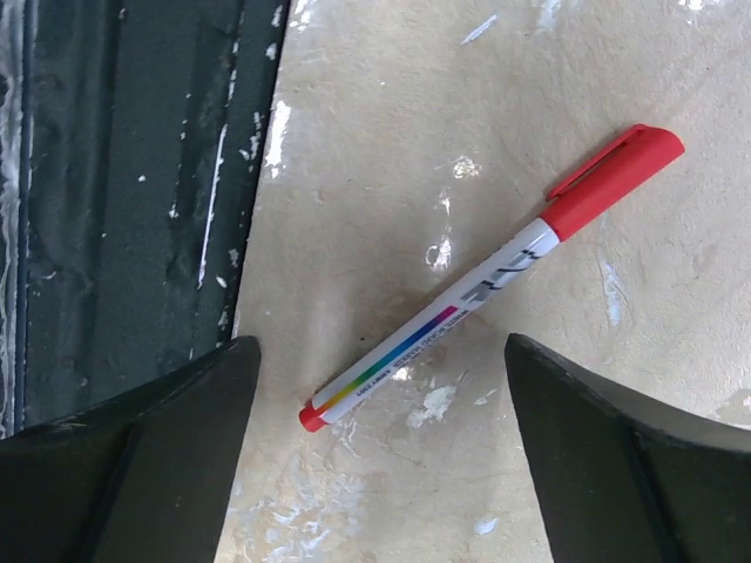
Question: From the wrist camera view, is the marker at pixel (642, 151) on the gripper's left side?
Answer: no

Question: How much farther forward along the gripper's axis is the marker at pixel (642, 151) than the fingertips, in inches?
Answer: Around 1.1in forward.

